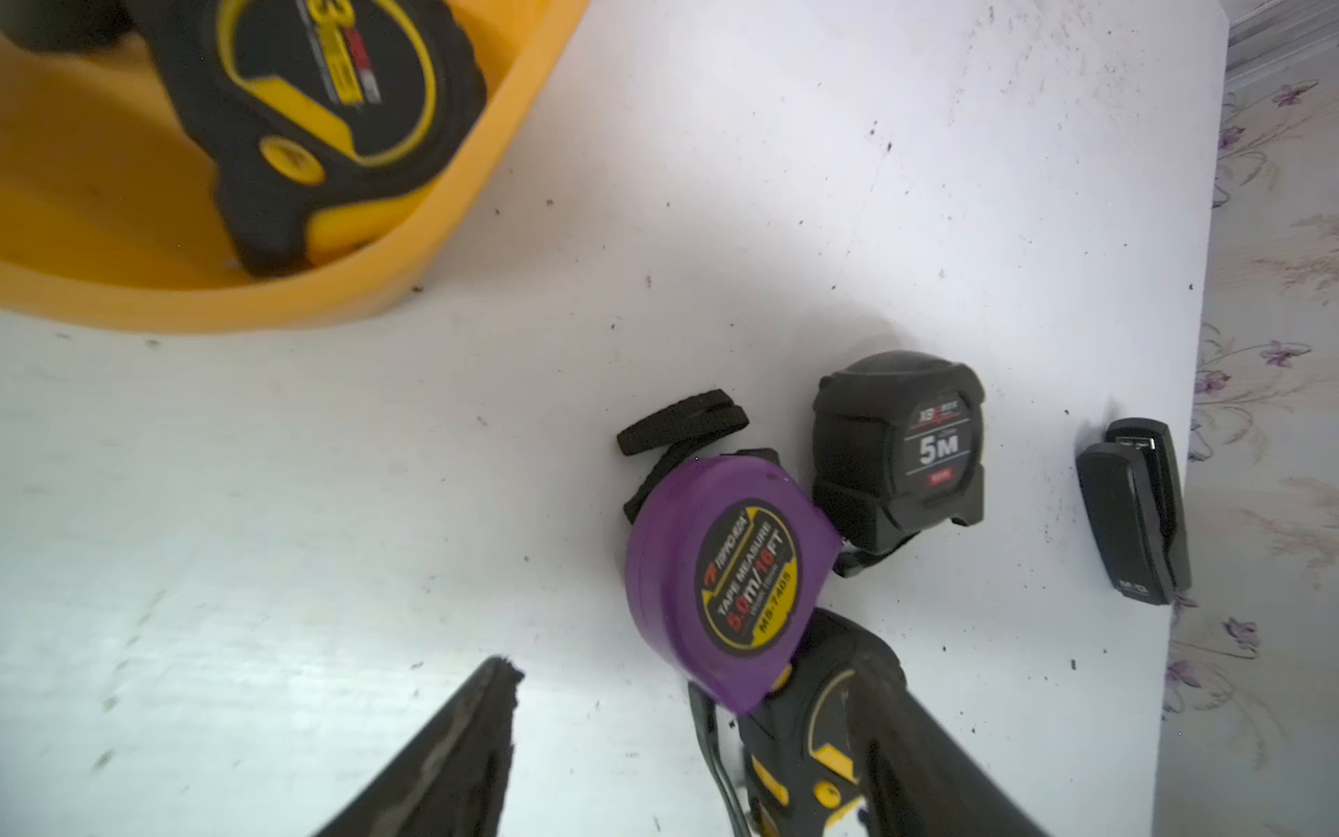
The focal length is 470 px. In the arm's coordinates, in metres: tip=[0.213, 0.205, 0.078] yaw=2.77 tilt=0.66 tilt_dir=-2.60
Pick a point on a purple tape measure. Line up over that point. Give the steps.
Purple tape measure: pixel (724, 572)
Where the gripper would land: (587, 582)
Error right in the image ~ 0.033 m
Error up in the image ~ 0.008 m
Image right, in the arm's axes = (cos(yaw), sin(yaw)) = (cos(2.77), sin(2.77)) = (-0.932, 0.363)
Image up, in the arm's axes = (-sin(yaw), cos(yaw)) = (-0.363, -0.932)
Move = error right * image right + error up * image up = 0.033 * (-0.932, 0.363) + 0.008 * (-0.363, -0.932) = (-0.034, 0.005) m
Goal = tip + move = (0.213, 0.205) + (-0.034, 0.005) = (0.179, 0.210) m
Length of the move = sqrt((-0.034)**2 + 0.005**2) = 0.034 m
Lined up to begin with (within 0.02 m)? 0.034 >= 0.02, so no
